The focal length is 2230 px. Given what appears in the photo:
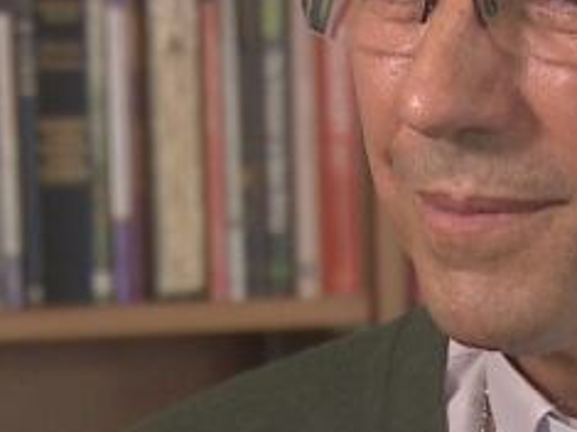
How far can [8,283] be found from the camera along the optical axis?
80.2 inches

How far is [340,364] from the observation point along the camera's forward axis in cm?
131

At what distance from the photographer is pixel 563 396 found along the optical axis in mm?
1194

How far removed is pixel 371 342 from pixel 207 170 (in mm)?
767

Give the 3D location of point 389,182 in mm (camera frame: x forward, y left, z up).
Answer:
(1114, -50, 17)

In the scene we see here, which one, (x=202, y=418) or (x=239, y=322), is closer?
(x=202, y=418)

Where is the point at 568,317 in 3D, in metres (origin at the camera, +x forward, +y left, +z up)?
(1.07, -0.13, -0.05)

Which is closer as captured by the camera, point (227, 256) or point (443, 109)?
point (443, 109)

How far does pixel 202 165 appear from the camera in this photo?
2.07 meters

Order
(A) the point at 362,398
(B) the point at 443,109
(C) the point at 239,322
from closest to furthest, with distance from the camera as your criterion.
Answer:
(B) the point at 443,109 < (A) the point at 362,398 < (C) the point at 239,322

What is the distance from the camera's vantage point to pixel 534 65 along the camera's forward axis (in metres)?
1.06

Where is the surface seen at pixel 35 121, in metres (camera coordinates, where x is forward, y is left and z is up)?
(2.04, 0.23, 0.09)

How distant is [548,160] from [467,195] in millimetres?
42

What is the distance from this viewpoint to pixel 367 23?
3.69 feet

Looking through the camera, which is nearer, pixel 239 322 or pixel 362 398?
pixel 362 398

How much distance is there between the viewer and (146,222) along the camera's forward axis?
207cm

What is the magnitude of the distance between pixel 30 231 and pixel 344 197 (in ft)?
0.97

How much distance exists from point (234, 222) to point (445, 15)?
1026 mm

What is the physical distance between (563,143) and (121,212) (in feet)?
3.40

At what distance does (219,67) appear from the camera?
6.78ft

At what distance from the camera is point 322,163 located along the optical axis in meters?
2.09

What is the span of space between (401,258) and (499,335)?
101cm

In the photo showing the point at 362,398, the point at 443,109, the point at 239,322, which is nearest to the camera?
the point at 443,109
